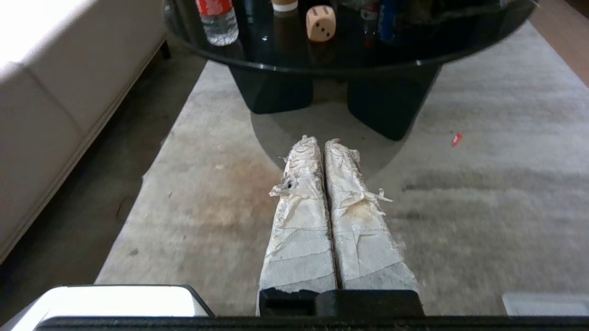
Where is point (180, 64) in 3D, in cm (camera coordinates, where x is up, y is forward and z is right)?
(49.5, 140.4, -54.8)

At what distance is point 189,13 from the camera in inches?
28.39

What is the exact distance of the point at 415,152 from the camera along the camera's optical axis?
0.933 meters

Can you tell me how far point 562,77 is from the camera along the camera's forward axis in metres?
1.117

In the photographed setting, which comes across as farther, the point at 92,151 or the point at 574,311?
the point at 92,151

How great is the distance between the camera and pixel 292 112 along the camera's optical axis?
1.105 metres

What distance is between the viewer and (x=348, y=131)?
3.332 feet

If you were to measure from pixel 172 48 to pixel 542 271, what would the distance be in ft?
5.559

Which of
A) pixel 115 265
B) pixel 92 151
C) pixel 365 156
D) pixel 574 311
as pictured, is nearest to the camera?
pixel 574 311

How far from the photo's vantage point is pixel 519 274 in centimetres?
67.4

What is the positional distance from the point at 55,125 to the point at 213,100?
551 mm

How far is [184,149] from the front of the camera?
3.380 ft

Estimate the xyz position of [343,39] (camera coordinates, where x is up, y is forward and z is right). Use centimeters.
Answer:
(25.2, 57.8, 9.5)

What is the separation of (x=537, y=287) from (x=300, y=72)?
2.313ft

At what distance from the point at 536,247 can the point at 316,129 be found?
691 mm

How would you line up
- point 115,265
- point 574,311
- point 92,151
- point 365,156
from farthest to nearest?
point 92,151
point 365,156
point 115,265
point 574,311

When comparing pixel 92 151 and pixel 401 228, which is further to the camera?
pixel 92 151

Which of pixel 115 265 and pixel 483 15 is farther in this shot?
pixel 115 265

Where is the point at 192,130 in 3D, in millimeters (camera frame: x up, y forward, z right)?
(136, 1091, -378)

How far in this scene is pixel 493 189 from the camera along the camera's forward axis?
32.47 inches

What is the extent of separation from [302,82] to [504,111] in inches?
28.17

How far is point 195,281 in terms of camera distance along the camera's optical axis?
730 mm

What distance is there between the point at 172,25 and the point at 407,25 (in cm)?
52.3
